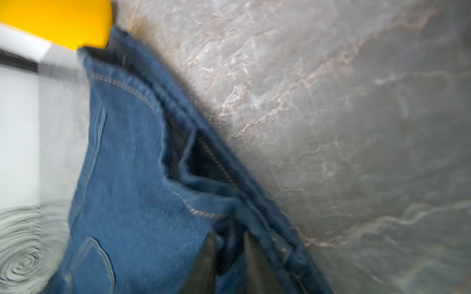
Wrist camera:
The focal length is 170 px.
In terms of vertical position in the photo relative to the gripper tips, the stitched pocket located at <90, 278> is further down.
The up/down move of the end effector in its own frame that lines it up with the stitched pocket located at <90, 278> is 137 mm down.
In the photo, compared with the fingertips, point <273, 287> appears lower.
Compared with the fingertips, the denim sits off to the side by 78 mm left.
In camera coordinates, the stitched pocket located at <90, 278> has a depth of 201 mm.
